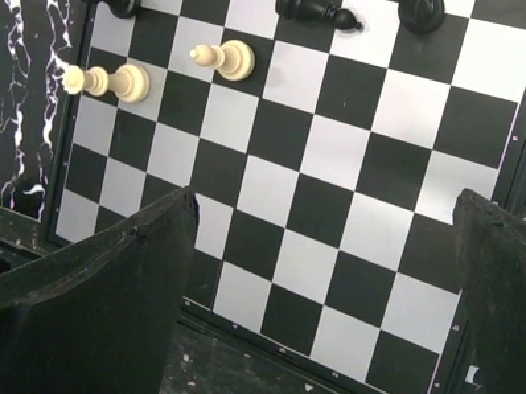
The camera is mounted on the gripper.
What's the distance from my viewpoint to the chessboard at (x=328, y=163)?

About 30.0cm.

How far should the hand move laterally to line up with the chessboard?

0.2cm right.

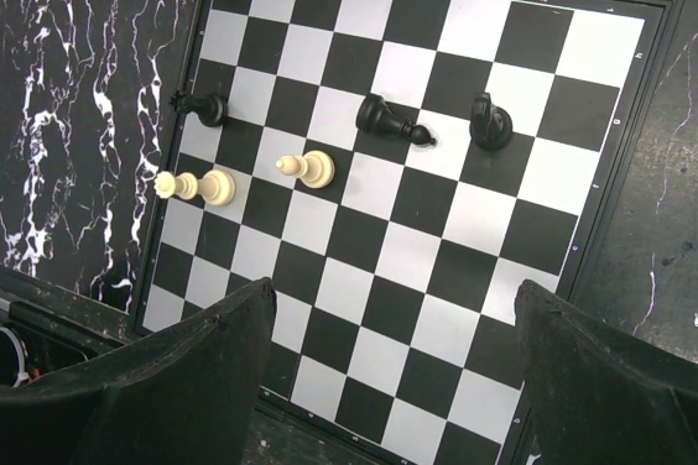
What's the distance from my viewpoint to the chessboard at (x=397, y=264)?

About 30.4cm.

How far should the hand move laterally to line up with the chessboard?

0.2cm right.

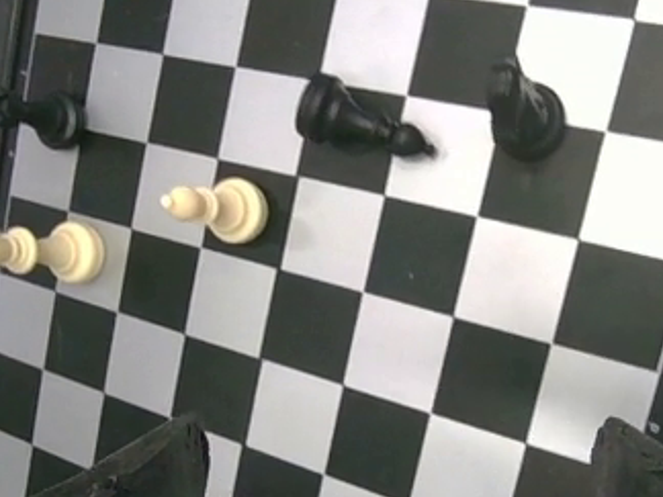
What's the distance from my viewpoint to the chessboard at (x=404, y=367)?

About 29.0cm.

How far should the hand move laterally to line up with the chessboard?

0.2cm right.

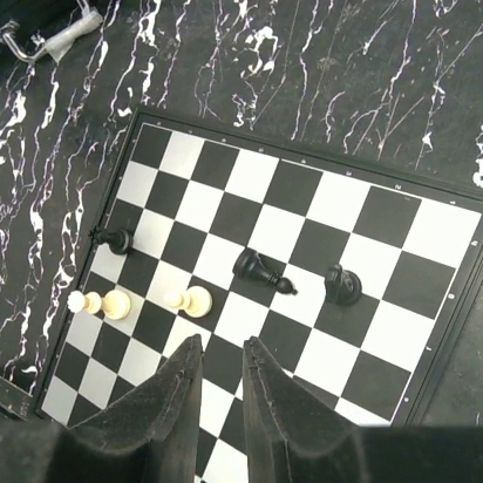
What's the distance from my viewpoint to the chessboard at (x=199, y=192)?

About 37.7cm.

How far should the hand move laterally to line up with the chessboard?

2.0cm left.

